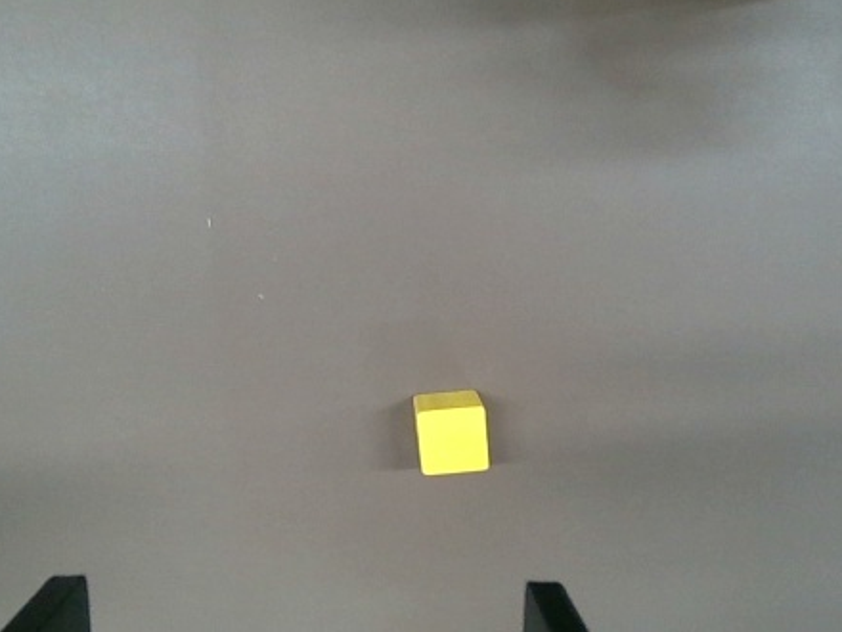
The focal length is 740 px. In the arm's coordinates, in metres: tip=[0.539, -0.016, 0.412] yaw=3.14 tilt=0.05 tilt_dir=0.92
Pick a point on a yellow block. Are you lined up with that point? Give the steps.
Yellow block: at (454, 443)
Going straight down, the gripper lands at: (359, 324)
Offset right in the image ≈ 0.069 m
Offset up in the image ≈ -0.081 m
Image right, in the arm's axes = (cos(yaw), sin(yaw)) = (cos(3.14), sin(3.14)) = (-1.000, 0.002)
Image up, in the arm's axes = (-sin(yaw), cos(yaw)) = (-0.002, -1.000)
Move = offset right × image right + offset up × image up = 0.069 × (-1.000, 0.002) + (-0.081) × (-0.002, -1.000) = (-0.069, 0.081) m
New position = tip + move = (0.539, -0.016) + (-0.069, 0.081) = (0.470, 0.065) m
Distance to move = √((-0.069)² + 0.081²) = 0.106 m
Lined up (within 0.02 m)? 0.106 ≥ 0.02, so no
